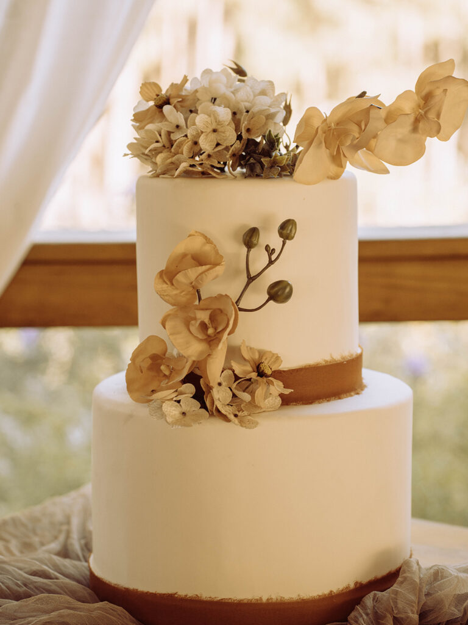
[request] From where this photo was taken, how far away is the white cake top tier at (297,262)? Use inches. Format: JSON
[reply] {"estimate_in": 34.4}
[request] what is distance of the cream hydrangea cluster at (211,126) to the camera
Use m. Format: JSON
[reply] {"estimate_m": 0.857}
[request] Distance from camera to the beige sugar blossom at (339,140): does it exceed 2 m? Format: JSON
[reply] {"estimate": false}
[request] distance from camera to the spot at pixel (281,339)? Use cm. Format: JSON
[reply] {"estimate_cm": 87.5}
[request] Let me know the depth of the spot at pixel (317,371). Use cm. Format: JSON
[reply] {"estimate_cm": 89.1}
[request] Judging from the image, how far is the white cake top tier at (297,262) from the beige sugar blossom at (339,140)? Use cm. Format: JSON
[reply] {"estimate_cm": 9.7}
